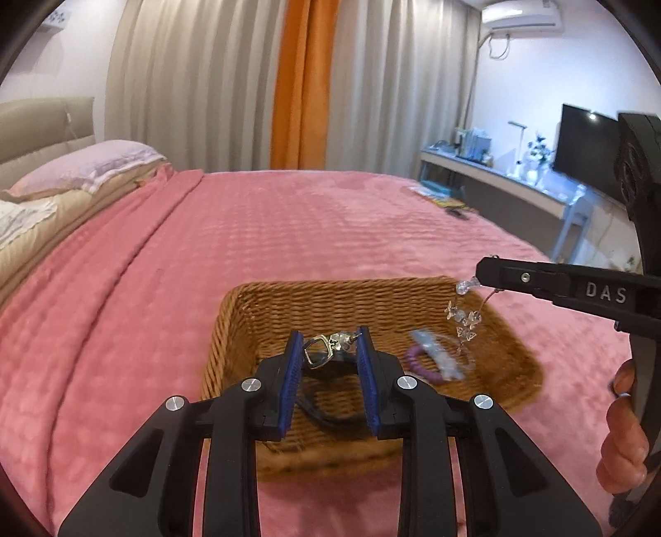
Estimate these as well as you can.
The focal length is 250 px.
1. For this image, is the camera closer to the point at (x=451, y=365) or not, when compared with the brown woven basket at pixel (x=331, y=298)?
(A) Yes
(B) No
A
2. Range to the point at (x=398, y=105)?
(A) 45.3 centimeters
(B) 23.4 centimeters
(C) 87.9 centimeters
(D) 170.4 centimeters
D
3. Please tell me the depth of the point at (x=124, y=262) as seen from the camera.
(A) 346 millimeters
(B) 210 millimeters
A
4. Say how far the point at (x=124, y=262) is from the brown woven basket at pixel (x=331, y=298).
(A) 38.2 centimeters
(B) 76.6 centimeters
A
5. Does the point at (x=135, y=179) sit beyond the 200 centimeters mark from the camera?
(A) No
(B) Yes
A
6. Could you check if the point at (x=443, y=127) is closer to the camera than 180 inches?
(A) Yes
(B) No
A
